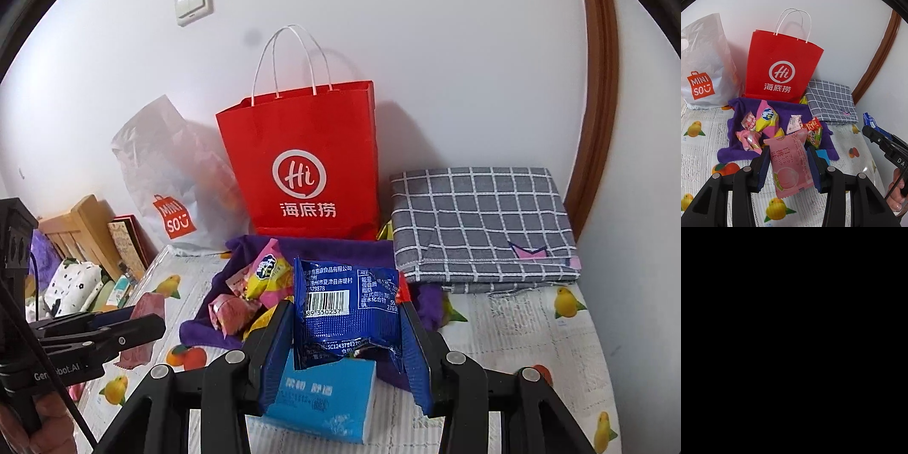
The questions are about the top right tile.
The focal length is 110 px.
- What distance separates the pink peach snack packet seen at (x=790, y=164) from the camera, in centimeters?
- 10.7cm
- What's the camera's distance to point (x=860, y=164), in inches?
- 14.7in
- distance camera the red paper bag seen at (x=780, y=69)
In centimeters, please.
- 32.2cm
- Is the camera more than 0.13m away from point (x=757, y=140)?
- yes
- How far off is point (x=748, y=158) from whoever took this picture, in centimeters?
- 24.6cm
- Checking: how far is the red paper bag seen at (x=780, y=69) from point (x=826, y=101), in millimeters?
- 271mm
